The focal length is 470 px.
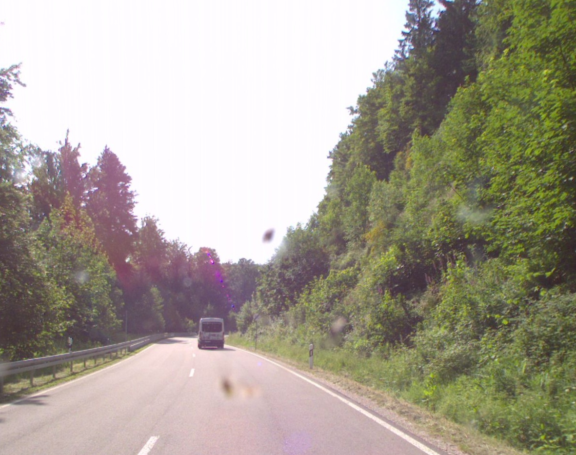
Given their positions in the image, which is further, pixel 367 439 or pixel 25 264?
pixel 25 264

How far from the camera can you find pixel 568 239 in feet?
47.4

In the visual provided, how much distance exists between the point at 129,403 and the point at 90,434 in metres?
3.08

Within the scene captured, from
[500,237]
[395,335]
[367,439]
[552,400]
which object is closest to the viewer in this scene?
[367,439]

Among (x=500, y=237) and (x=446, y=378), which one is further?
(x=500, y=237)

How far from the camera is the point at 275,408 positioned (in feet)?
28.0

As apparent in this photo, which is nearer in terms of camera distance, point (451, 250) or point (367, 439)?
point (367, 439)

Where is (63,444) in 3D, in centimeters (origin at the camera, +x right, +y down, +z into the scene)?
(-309, 288, 578)

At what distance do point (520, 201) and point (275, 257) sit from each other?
3916cm

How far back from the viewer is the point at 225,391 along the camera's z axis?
1099cm

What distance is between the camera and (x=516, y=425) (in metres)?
7.51

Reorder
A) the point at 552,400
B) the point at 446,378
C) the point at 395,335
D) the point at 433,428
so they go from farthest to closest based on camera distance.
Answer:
1. the point at 395,335
2. the point at 446,378
3. the point at 552,400
4. the point at 433,428

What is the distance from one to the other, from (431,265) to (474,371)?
10.8 meters

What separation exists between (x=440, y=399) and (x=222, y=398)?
188 inches

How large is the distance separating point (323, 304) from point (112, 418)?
22.0 m

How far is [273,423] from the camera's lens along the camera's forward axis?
725 cm

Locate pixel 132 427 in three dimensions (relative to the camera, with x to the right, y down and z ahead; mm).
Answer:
(-2485, 3105, 6902)

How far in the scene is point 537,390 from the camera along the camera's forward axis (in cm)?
795

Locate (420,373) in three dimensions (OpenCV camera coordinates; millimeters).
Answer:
(3566, 3941, 12813)

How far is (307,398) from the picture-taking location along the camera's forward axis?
9.99 metres

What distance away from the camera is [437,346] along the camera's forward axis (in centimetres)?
1331

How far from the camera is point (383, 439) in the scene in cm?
617

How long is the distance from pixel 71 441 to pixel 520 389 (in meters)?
6.84
